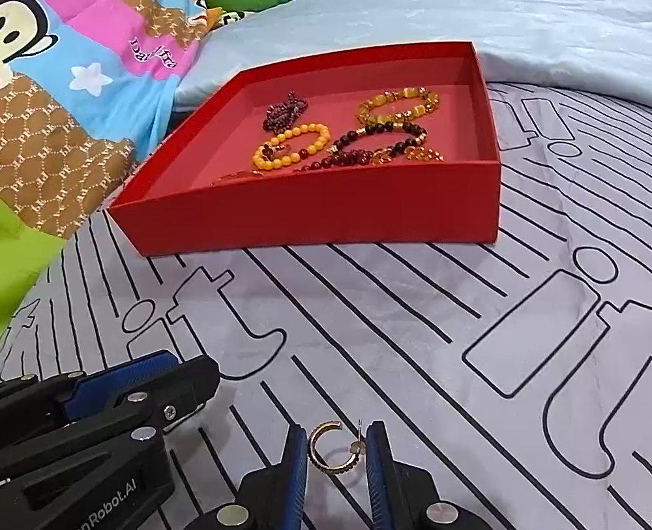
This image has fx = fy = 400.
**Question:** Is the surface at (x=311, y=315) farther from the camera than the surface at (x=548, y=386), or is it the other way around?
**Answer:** surface at (x=311, y=315)

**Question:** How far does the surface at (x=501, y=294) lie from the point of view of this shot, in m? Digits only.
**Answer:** 0.178

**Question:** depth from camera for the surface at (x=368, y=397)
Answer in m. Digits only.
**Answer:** 0.160

